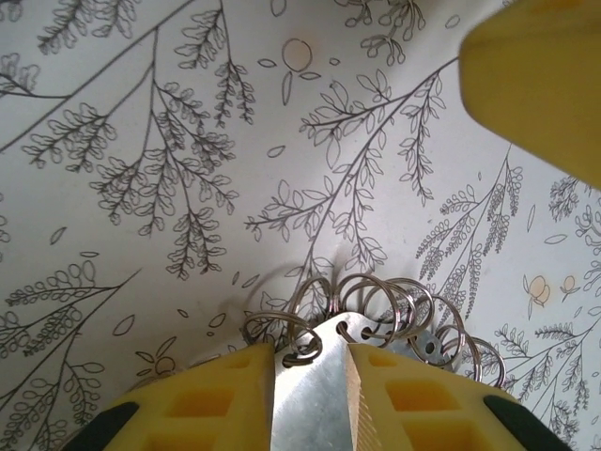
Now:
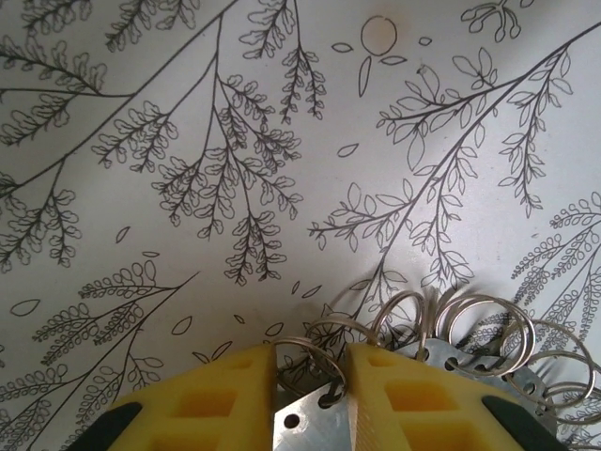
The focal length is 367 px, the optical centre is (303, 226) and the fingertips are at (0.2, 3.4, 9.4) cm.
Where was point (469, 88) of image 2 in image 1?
[371, 101]
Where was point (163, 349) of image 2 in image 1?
[104, 352]
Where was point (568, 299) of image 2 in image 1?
[458, 272]
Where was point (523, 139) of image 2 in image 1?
[414, 143]
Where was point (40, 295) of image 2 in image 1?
out of view
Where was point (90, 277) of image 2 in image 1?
[20, 282]
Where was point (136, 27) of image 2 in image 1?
[71, 33]
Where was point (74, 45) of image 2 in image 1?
[3, 45]
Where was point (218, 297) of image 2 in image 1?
[160, 293]
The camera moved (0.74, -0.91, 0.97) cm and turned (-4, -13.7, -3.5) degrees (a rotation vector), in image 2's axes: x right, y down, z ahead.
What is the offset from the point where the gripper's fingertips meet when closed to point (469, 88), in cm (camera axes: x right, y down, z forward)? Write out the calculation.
Same point in image 1: (371, 101)
Lens distortion: small
With the camera's turn undone = (371, 101) rotated by (4, 13.7, 3.5) degrees = (481, 68)
Shift in y = 68 − 88 = -20 px
Pixels from centre = 68 − 226 = -158 px
Depth = (focal length × move down − pixels from centre × move ahead) ÷ shift = (367 × (-0.91) − (-158) × 0.97) ÷ (-20) = (-333.97 − (-153.26)) ÷ (-20) = -180.71 ÷ (-20) = 9.0 cm
Right of the camera = (x − centre x) × depth ÷ focal length = (469 − 303) × 9.0 ÷ 367 = 4.1 cm
Down from the camera = (y − centre y) × depth ÷ focal length = (88 − 226) × 9.0 ÷ 367 = -3.4 cm
From the fingertips = (right, down, depth) − fingertips = (4.1, -3.4, 9.0) − (0.2, 3.4, 9.4) = (3.9, -6.8, -0.4) cm
Between the fingers? no
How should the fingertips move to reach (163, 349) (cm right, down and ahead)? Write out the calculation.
Same point in image 1: (104, 352)
Lens distortion: small
With the camera's turn undone = (104, 352) rotated by (4, 13.7, 3.5) degrees = (203, 305)
Shift in y = 305 − 349 = -44 px
Pixels from centre = 305 − 226 = 79 px
Depth = (focal length × move down − pixels from centre × move ahead) ÷ shift = (367 × (-0.91) − 79 × 0.97) ÷ (-44) = (-333.97 − 76.63) ÷ (-44) = -410.6 ÷ (-44) = 9.3 cm
Right of the camera = (x − centre x) × depth ÷ focal length = (163 − 303) × 9.3 ÷ 367 = -3.5 cm
Down from the camera = (y − centre y) × depth ÷ focal length = (349 − 226) × 9.3 ÷ 367 = 3.1 cm
From the fingertips = (right, down, depth) − fingertips = (-3.5, 3.1, 9.3) − (0.2, 3.4, 9.4) = (-3.7, -0.3, -0.1) cm
Between the fingers? maybe
